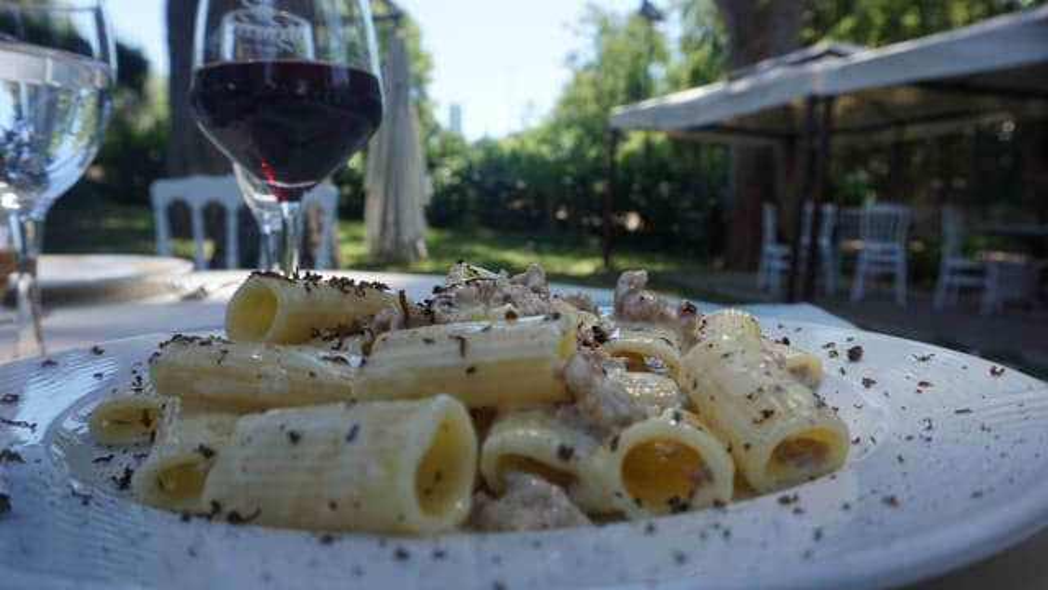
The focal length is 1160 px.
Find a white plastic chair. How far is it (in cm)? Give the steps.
Pixel: (231, 208)
Edge pixels: (153, 207), (334, 223)
Size in the image = √((334 - 153)² + (223 - 207)²) = 182 px
Real size ≈ 46.4 cm
Depth = focal length · real size / size in the image = 1160 · 46.4 / 182 = 295.7 cm
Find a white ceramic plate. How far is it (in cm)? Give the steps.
Pixel: (103, 269)
Edge pixels: (38, 274), (192, 264)
Size in the image = √((192 - 38)² + (274 - 264)²) = 154 px
Real size ≈ 22.8 cm
Depth = focal length · real size / size in the image = 1160 · 22.8 / 154 = 171.7 cm
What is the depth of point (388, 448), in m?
1.044
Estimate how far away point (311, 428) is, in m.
1.058
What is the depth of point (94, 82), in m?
1.339
